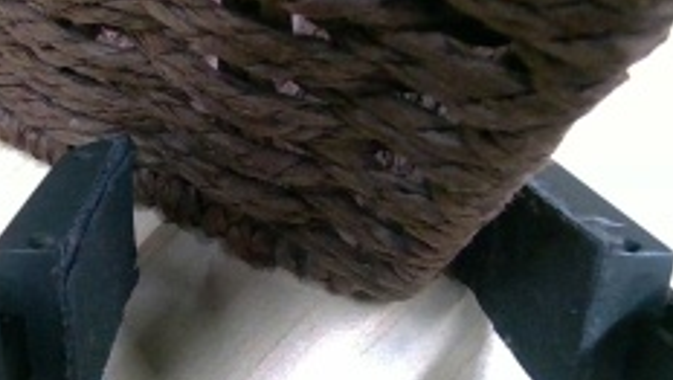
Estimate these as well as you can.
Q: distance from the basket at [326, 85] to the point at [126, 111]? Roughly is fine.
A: 3 cm
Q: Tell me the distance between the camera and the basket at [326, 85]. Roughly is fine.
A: 7 cm
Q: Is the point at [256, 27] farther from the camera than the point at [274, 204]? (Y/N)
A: N
